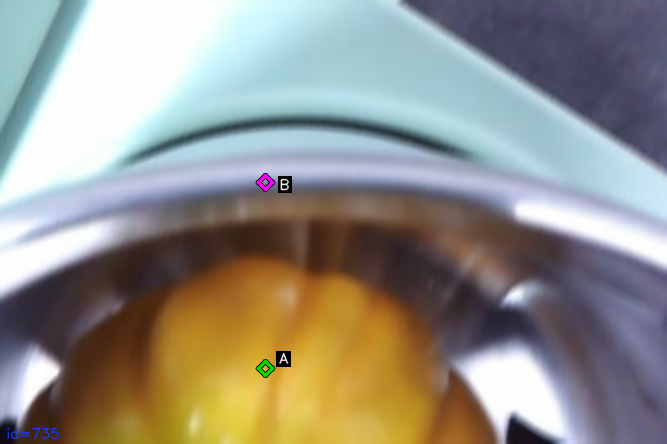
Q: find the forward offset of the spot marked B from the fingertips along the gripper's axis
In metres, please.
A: 0.031 m.
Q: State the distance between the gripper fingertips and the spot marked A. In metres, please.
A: 0.030 m.
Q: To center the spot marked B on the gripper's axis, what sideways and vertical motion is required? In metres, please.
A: Left: 0.000 m, up: 0.037 m.
